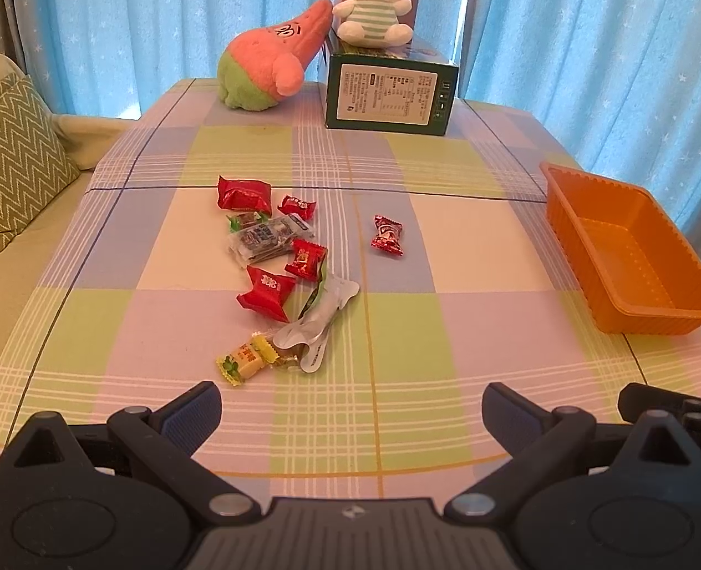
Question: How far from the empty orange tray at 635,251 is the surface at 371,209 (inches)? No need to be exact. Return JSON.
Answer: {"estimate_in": 16}

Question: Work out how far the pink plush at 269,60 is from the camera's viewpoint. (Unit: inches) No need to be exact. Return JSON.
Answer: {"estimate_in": 23}

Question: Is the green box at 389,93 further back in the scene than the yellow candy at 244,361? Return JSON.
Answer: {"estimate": true}

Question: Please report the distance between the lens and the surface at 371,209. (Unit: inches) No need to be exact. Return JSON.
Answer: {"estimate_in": 19}

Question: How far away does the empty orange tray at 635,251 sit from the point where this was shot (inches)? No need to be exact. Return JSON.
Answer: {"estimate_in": 20}

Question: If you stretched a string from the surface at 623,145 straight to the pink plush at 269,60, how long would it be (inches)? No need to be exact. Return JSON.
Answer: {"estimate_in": 36}

